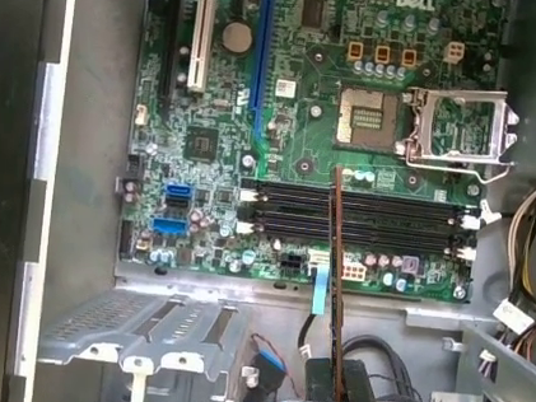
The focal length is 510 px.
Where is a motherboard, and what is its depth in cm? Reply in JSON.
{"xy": [289, 52], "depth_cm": 34.4}
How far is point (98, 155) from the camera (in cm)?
29.9
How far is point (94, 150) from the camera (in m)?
0.292
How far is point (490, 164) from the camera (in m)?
0.331
